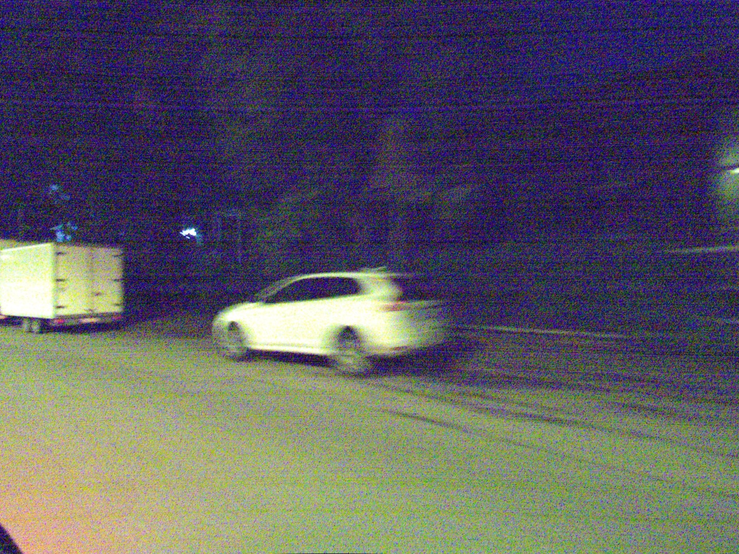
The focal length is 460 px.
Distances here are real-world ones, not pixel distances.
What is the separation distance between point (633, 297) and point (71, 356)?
11.4 metres

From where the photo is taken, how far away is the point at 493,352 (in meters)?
8.73

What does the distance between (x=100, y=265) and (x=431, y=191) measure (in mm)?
10843

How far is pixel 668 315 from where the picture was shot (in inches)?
338

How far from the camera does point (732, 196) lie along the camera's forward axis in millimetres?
13460

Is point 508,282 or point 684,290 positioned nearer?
point 684,290

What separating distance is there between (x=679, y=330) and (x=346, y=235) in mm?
8319

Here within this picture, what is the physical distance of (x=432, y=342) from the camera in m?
7.36

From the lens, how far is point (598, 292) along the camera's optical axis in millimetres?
9212

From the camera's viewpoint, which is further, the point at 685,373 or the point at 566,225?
the point at 566,225

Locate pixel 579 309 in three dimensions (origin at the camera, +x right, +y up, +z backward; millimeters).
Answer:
(4122, -626, -9423)

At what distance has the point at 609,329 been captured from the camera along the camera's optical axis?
369 inches

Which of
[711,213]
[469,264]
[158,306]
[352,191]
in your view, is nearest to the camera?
[469,264]

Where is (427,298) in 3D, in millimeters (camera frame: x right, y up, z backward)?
(907, -329, -7441)

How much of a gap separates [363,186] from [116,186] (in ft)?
35.4

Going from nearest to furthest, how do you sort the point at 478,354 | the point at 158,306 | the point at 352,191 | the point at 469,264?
the point at 478,354 → the point at 469,264 → the point at 352,191 → the point at 158,306

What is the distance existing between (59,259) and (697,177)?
61.1 feet

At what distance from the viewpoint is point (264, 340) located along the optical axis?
26.9 feet

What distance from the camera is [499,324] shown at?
432 inches

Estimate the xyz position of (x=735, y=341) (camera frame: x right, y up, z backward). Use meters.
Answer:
(5.94, -1.03, -8.00)

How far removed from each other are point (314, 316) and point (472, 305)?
4.89 m

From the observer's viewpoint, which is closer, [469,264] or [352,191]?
[469,264]

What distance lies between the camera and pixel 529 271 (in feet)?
33.1
